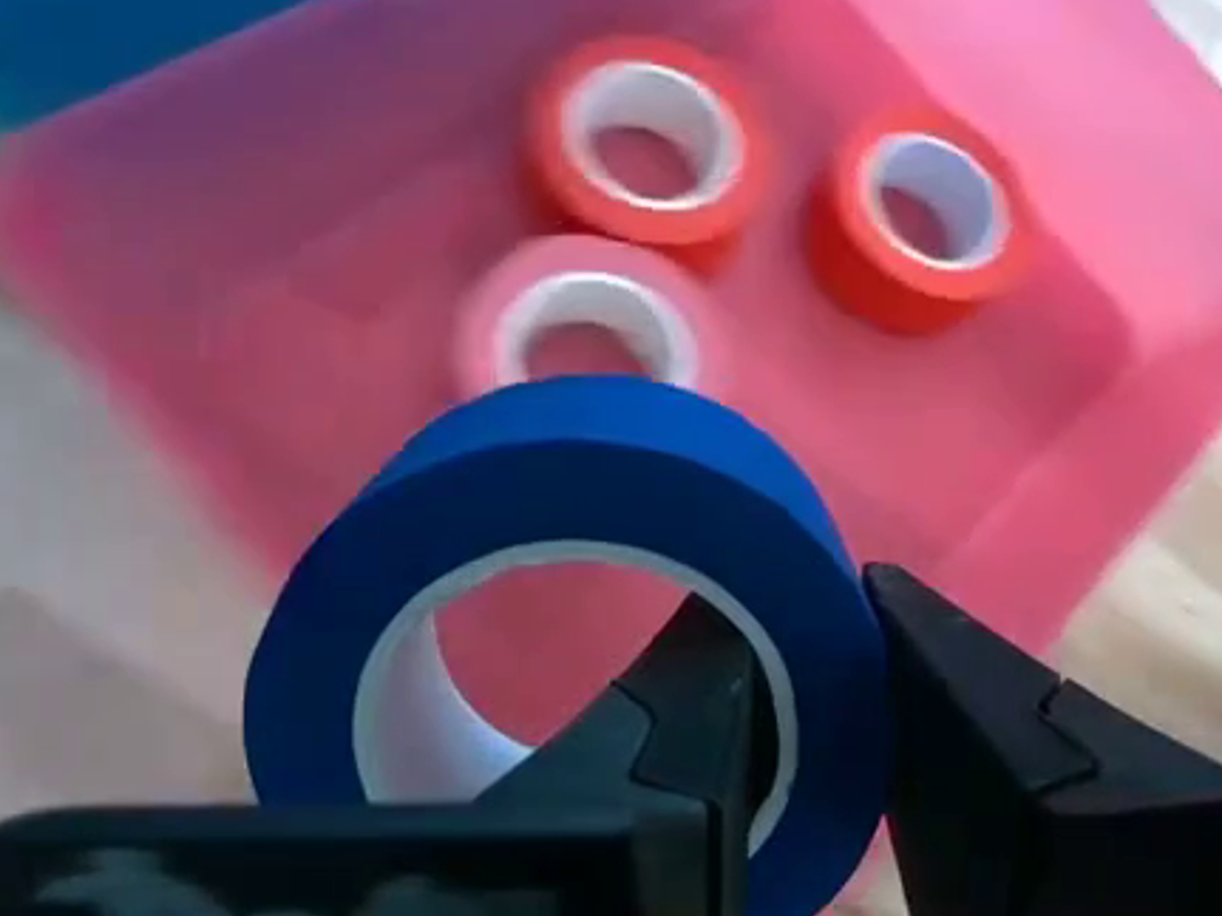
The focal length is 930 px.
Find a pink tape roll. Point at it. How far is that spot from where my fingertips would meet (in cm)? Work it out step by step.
Where the fingertips would meet: at (826, 614), depth ~ 10.9 cm
Pink tape roll: at (576, 279), depth ~ 22.1 cm
Forward = object depth - fingertip depth = 22.1 - 10.9 = 11.2 cm
Right of the fingertips ~ -4.9 cm
Down from the fingertips ~ -6.1 cm
Distance = sqrt(forward**2 + right**2 + down**2) = sqrt(11.2**2 + (-4.9)**2 + (-6.1)**2) = 13.7 cm
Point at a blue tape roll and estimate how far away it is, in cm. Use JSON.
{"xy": [582, 466], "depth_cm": 8.2}
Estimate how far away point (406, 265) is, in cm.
23.4
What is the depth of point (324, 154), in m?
0.234
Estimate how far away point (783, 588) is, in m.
0.085
